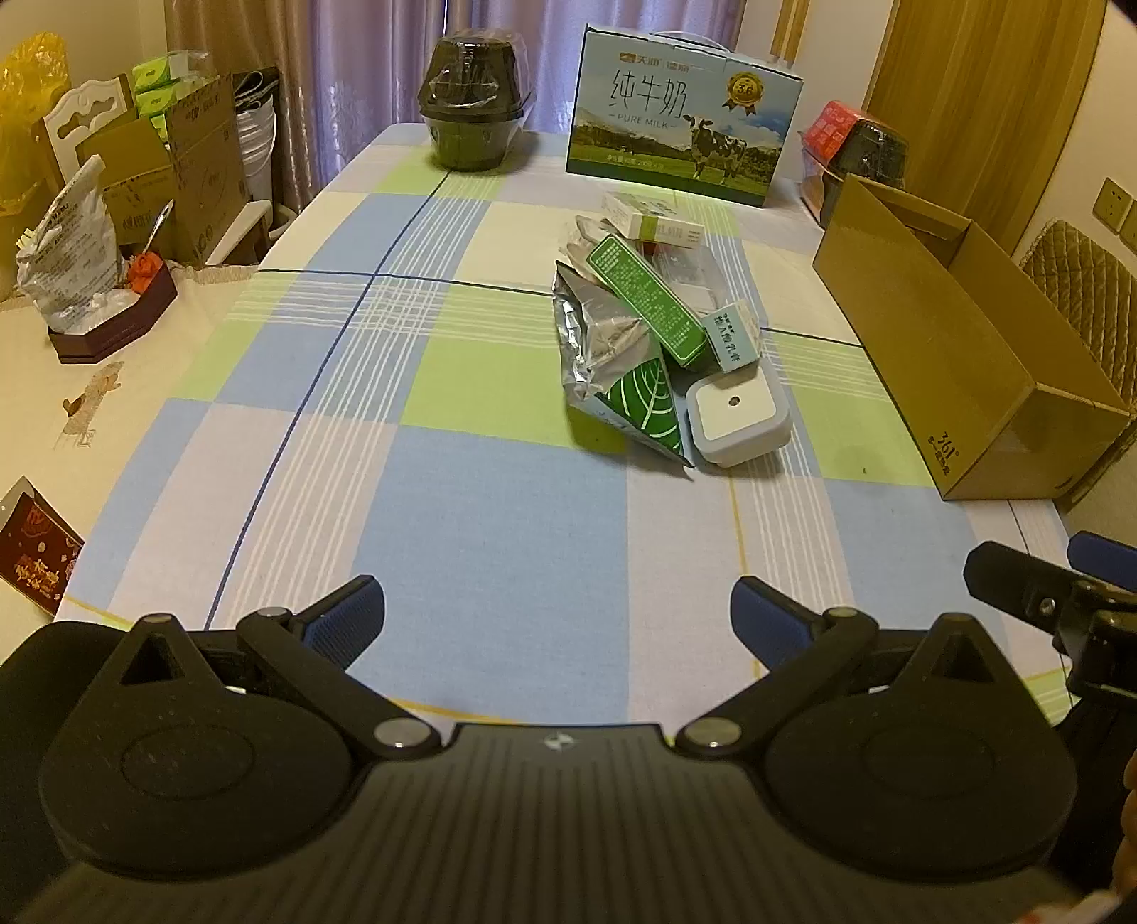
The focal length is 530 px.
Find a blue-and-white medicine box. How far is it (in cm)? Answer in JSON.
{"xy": [733, 334], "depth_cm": 31.4}
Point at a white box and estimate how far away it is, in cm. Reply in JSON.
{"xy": [657, 224], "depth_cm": 43.2}
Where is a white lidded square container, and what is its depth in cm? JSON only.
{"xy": [735, 419], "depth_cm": 31.8}
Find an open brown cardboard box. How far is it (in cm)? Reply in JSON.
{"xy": [973, 341], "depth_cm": 30.3}
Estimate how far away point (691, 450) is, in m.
0.346
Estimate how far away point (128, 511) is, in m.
0.257
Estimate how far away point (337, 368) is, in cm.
35.8
